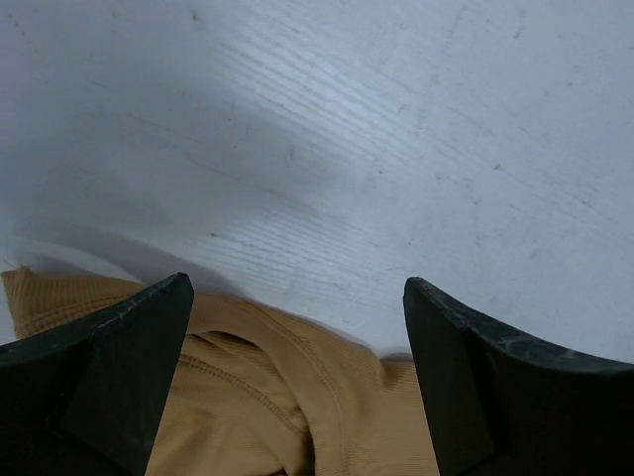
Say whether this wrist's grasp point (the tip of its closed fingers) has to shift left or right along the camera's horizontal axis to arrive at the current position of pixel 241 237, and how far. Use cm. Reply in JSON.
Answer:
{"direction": "left", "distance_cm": 2.7}

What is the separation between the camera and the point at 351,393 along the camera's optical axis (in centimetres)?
23.7

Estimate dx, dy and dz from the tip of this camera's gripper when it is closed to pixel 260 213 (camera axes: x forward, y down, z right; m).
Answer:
(0.034, -0.030, -0.018)

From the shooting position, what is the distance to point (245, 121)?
0.165 m

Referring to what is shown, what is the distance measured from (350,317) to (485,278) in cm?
8.8

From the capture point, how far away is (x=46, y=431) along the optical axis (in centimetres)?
7.1

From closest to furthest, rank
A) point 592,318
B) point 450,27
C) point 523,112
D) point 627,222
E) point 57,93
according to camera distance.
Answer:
point 57,93
point 450,27
point 523,112
point 627,222
point 592,318

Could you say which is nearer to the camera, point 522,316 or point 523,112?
point 523,112

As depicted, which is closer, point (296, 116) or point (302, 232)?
point (296, 116)

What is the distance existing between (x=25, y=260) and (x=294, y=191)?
121 millimetres

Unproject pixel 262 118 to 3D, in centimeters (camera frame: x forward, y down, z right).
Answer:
(16.6, -5.3, -2.0)

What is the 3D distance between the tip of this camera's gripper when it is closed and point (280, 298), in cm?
5.7

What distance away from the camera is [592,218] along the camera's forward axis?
237mm

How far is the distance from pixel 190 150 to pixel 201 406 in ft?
0.456

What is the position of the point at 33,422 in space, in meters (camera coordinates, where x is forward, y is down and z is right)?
(0.068, 0.032, -0.049)

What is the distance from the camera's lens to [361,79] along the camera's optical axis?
170mm

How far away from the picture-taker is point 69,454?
0.079m

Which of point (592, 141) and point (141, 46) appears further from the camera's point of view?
point (592, 141)

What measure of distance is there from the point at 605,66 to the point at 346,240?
16.0 cm

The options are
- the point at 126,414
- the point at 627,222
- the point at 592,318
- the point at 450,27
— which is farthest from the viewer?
the point at 592,318

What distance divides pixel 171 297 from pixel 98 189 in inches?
2.57

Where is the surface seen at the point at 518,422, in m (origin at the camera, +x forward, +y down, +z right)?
(0.067, 0.032, 0.036)

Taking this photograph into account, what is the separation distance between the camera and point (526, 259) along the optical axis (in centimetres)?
23.7

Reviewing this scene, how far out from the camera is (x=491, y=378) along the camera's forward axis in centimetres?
7.7

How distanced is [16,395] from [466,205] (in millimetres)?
203

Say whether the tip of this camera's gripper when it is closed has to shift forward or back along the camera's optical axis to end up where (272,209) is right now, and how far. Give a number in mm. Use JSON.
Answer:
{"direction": "forward", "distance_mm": 34}

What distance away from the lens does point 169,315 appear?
0.131 meters
